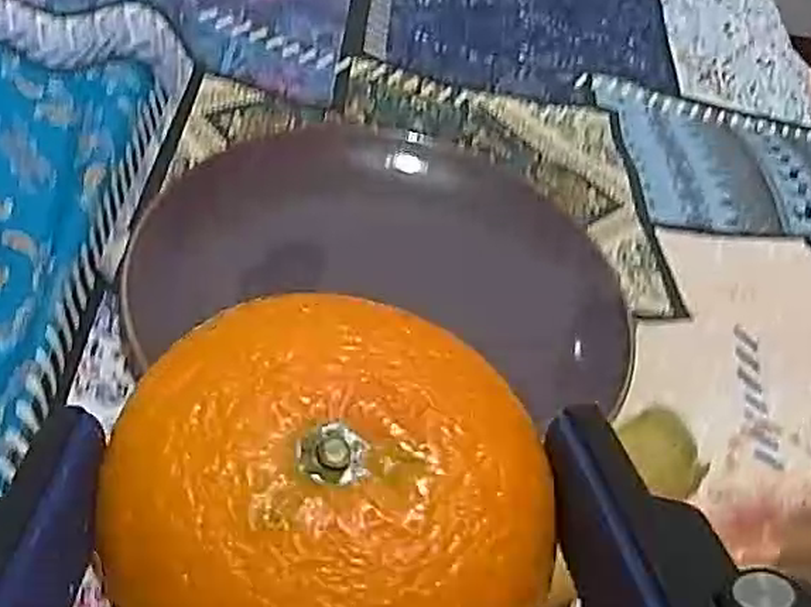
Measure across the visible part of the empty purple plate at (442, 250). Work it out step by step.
True span ≈ 19.5 cm
Edge pixels: (135, 235), (623, 296)
Apparent span = √((623 - 135)² + (296 - 235)²) = 492 px
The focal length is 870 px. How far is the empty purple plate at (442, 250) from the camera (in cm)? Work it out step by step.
Depth = focal length · true span / apparent span = 870 · 19.5 / 492 = 34.5 cm
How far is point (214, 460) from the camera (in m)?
0.09
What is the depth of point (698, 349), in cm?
34.2
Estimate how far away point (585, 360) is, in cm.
31.7
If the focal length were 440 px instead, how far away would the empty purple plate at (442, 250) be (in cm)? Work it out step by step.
Depth = focal length · true span / apparent span = 440 · 19.5 / 492 = 17.4 cm
